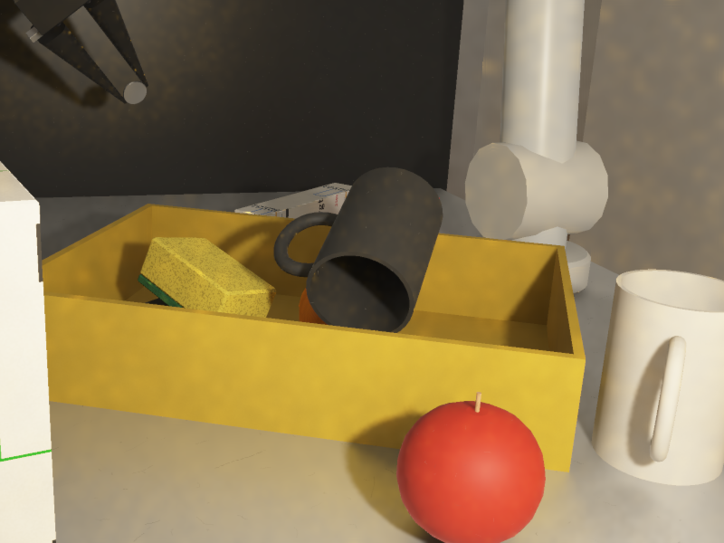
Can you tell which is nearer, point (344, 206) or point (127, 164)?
point (344, 206)

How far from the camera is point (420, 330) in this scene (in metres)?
0.749

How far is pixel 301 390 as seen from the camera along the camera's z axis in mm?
556

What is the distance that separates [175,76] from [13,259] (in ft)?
3.108

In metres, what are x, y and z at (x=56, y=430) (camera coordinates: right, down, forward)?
(-0.191, 0.100, 0.553)

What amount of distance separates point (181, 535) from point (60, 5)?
524mm

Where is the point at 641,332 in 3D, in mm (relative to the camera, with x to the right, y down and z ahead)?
(165, 36, 521)

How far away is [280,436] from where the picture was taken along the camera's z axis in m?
0.563

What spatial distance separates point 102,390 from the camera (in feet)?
1.906

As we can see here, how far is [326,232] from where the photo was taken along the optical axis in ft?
2.594

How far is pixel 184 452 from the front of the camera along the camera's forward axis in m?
0.537

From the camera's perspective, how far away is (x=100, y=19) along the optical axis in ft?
2.671

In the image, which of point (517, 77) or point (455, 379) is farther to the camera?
point (517, 77)

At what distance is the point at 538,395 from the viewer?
0.531m

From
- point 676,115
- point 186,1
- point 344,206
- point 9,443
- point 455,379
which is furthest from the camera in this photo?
point 676,115

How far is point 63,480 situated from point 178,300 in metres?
0.194

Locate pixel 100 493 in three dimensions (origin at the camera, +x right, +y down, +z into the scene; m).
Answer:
(-0.144, 0.123, 0.488)

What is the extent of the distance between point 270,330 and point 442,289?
0.273 m

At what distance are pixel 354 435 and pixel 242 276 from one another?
0.179m

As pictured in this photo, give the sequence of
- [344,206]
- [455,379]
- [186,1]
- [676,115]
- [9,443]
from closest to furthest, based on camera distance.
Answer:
[9,443], [455,379], [344,206], [186,1], [676,115]

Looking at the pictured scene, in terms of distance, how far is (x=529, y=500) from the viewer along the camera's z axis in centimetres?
43.7

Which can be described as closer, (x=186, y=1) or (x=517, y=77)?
(x=517, y=77)

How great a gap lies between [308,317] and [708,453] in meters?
0.288
